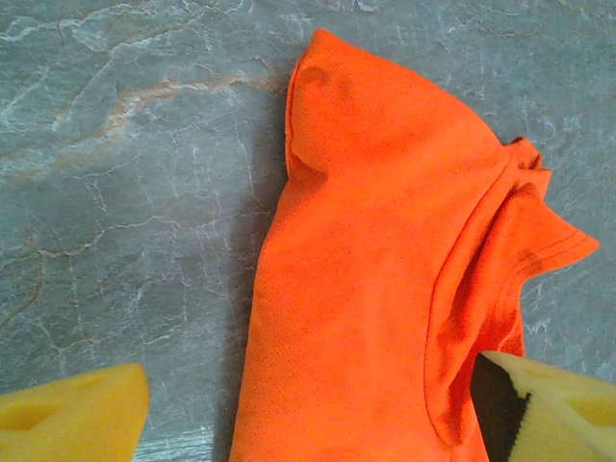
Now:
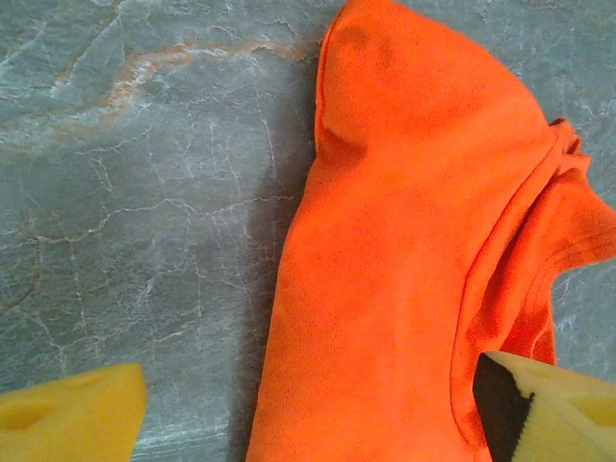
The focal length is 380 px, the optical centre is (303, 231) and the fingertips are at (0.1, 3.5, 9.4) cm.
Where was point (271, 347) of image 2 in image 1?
[249, 352]
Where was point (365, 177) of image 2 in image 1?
[331, 198]
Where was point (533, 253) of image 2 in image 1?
[498, 262]
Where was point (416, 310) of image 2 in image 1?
[386, 316]
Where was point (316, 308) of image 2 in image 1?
[290, 315]
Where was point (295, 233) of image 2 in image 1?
[269, 248]
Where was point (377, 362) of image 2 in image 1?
[350, 365]
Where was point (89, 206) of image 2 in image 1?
[85, 224]
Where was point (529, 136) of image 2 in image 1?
[484, 156]
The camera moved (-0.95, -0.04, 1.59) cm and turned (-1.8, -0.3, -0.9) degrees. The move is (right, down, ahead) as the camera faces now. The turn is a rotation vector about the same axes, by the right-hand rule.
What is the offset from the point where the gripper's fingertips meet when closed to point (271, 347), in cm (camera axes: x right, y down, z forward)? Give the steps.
Same point in image 1: (249, 352)
Lens distortion: small
With the camera's turn undone = (249, 352) rotated by (1.8, 0.3, 0.9) degrees = (250, 338)
Parallax in x = 250 - 271 = -21 px
Pixels from centre = 250 - 303 = -53 px
Depth = (focal length * move right - pixels from centre * move ahead) / parallax = (380 * (-0.95) - (-53) * 1.59) / (-21) = (-361 - (-84.27)) / (-21) = -276.73 / (-21) = 13.2 cm
Right of the camera = (x - centre x) * depth / focal length = (271 - 303) * 13.2 / 380 = -1.1 cm
Down from the camera = (y - centre y) * depth / focal length = (347 - 231) * 13.2 / 380 = 4.0 cm
Offset = (right, down, depth) - fingertips = (-1.1, 4.0, 13.2) - (0.1, 3.5, 9.4) = (-1.2, 0.5, 3.8) cm
If I closed now, would that point be between the fingertips? no
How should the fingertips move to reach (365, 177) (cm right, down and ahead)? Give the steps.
Same point in image 1: (331, 198)
Lens distortion: small
With the camera's turn undone = (331, 198) rotated by (1.8, 0.3, 0.9) degrees = (334, 186)
Parallax in x = 334 - 365 = -31 px
Pixels from centre = 334 - 303 = 31 px
Depth = (focal length * move right - pixels from centre * move ahead) / parallax = (380 * (-0.95) - 31 * 1.59) / (-31) = (-361 - 49.29) / (-31) = -410.29 / (-31) = 13.2 cm
Right of the camera = (x - centre x) * depth / focal length = (365 - 303) * 13.2 / 380 = 2.2 cm
Down from the camera = (y - centre y) * depth / focal length = (177 - 231) * 13.2 / 380 = -1.9 cm
Offset = (right, down, depth) - fingertips = (2.2, -1.9, 13.2) - (0.1, 3.5, 9.4) = (2.1, -5.4, 3.8) cm
If I closed now, would that point be between the fingertips? no
